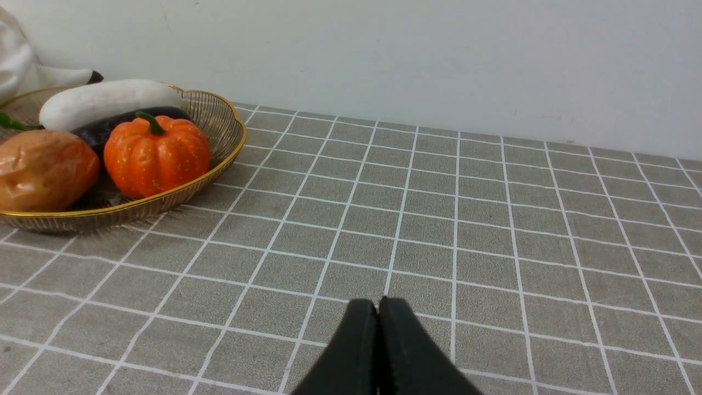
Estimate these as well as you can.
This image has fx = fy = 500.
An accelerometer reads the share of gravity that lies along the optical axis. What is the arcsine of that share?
33°

